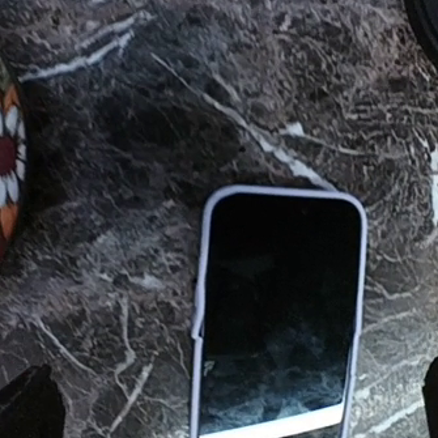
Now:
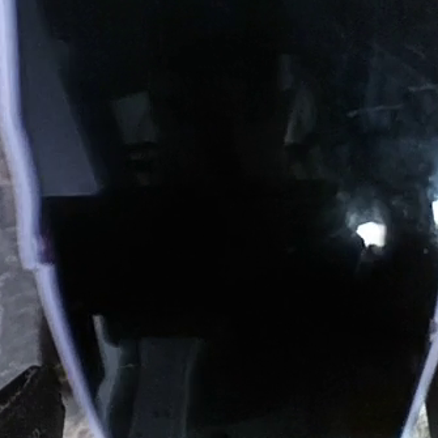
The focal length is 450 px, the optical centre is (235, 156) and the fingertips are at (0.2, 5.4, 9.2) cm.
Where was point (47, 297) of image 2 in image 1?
[197, 354]
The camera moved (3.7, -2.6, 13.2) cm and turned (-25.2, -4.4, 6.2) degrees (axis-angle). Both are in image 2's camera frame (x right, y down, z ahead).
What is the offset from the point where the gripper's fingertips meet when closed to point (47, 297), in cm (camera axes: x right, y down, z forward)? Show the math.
In image 1: (197, 354)
Lens distortion: noticeable, but triangulation still works here
Corrected for the turn = (197, 354) rotated by (25.2, 4.4, -6.2) degrees = (243, 146)
Shift in x = 243 - 47 = 196 px
Pixels from centre = 243 - 235 = 8 px
Depth = (focal length * move right - pixels from centre * move ahead) / shift = (450 * 3.7 - 8 * 13.2) / 196 = (1665 - 105.6) / 196 = 1559.4 / 196 = 8.0 cm
Right of the camera: about -3.6 cm
Down from the camera: about 2.7 cm
Offset = (right, down, depth) - fingertips = (-3.6, 2.7, 8.0) - (0.2, 5.4, 9.2) = (-3.8, -2.7, -1.2) cm
Between the fingers? no
